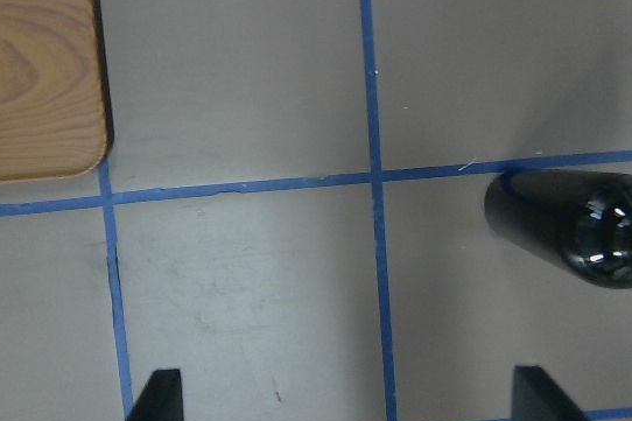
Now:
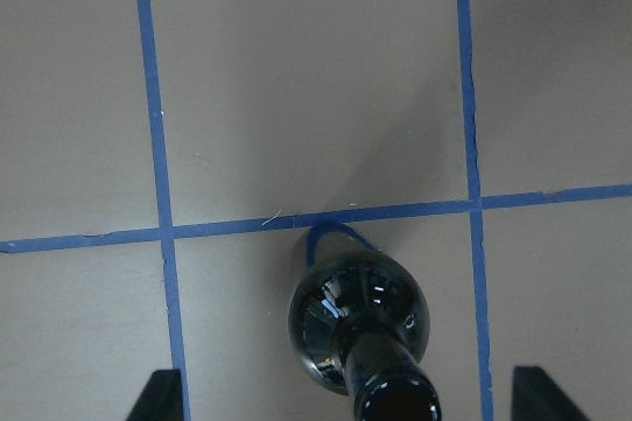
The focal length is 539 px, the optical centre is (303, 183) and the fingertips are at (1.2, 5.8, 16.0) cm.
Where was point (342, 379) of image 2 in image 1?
[601, 268]
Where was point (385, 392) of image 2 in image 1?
out of view
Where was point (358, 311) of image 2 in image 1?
[630, 216]
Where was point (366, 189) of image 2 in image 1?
[551, 140]
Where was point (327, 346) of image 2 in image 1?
[596, 245]
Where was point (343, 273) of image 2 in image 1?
[600, 192]
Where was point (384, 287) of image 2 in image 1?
out of view
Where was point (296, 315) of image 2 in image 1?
[561, 228]
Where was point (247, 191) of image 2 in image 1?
[447, 141]
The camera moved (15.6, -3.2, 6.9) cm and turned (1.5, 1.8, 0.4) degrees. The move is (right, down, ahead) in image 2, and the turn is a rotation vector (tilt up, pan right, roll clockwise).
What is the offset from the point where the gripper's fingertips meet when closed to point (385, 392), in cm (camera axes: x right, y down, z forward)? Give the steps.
In image 1: out of view, so can't triangulate
Estimated depth: about 17.7 cm
Right of the camera = (x - centre x) * depth / focal length = (385 - 303) * 17.7 / 539 = 2.7 cm
Down from the camera = (y - centre y) * depth / focal length = (392 - 183) * 17.7 / 539 = 6.9 cm
Offset = (right, down, depth) - fingertips = (2.7, 6.9, 17.7) - (1.2, 5.8, 16.0) = (1.5, 1.1, 1.7) cm
Is that point where the fingertips would close? no
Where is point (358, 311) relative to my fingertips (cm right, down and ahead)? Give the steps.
In image 1: (630, 216)
Lens distortion: small
Without the rotation = (630, 216) rotated by (-1.5, -1.8, -0.4) degrees = (608, 227)
Disparity in x = 608 - 358 = 250 px
Pixels from centre = 608 - 303 = 305 px
Depth = (focal length * move right - pixels from centre * move ahead) / disparity = (539 * 15.6 - 305 * 6.9) / 250 = (8408.4 - 2104.5) / 250 = 6303.9 / 250 = 25.2 cm
Right of the camera = (x - centre x) * depth / focal length = (358 - 303) * 25.2 / 539 = 2.6 cm
Down from the camera = (y - centre y) * depth / focal length = (311 - 183) * 25.2 / 539 = 6.0 cm
Offset = (right, down, depth) - fingertips = (2.6, 6.0, 25.2) - (1.2, 5.8, 16.0) = (1.4, 0.2, 9.2) cm
Is that point where the fingertips would close? no
